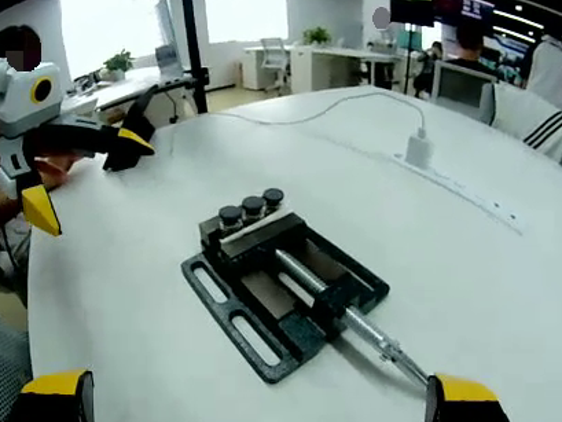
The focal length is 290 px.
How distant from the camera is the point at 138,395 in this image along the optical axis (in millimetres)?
164

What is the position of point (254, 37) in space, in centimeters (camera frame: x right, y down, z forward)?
(-39.0, -312.8, 456.3)

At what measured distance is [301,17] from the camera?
469.6cm

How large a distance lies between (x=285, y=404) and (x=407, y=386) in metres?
0.092

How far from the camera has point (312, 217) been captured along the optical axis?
0.343 metres

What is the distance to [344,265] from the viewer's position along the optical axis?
268mm

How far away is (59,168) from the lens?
270mm

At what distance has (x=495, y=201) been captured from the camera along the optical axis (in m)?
0.383

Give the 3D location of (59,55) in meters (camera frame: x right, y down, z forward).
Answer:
(-3.053, -2.371, 2.839)

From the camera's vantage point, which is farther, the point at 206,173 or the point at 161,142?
the point at 161,142

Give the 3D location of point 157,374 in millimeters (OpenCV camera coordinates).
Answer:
(-92, 123, 180)

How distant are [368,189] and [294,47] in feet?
13.268

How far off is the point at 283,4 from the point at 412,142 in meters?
5.478

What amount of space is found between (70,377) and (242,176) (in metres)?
0.377

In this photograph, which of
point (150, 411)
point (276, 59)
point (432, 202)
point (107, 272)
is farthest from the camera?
point (276, 59)

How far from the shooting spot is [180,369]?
0.186m

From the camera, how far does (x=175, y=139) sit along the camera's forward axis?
594 mm

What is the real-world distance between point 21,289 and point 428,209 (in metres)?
0.979

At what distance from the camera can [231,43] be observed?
4.452 m

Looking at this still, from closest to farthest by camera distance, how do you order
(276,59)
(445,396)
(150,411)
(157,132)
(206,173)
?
(445,396) → (150,411) → (206,173) → (157,132) → (276,59)

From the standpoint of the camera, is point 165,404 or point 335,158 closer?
point 165,404

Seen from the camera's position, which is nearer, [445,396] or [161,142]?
[445,396]

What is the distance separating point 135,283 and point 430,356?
279 mm
